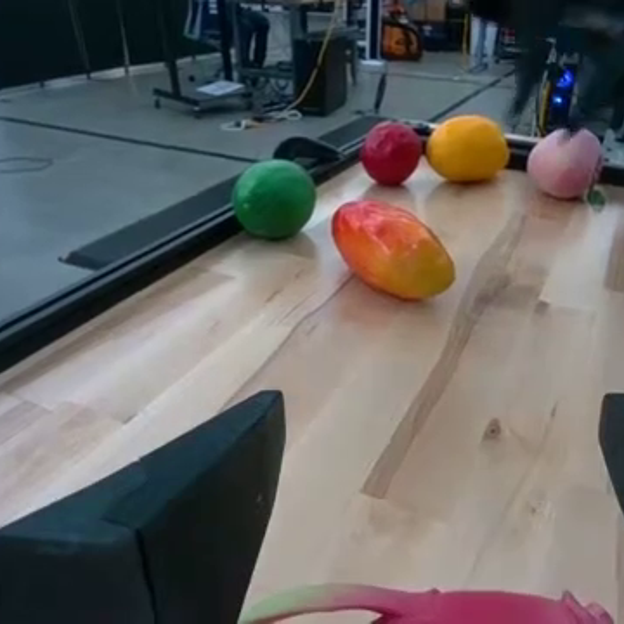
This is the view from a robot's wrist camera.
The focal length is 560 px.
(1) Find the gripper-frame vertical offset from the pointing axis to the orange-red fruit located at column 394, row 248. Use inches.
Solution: down 1.4 inches
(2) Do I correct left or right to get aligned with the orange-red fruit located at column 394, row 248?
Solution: left
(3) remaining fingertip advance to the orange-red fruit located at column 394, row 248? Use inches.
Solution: 11.6 inches
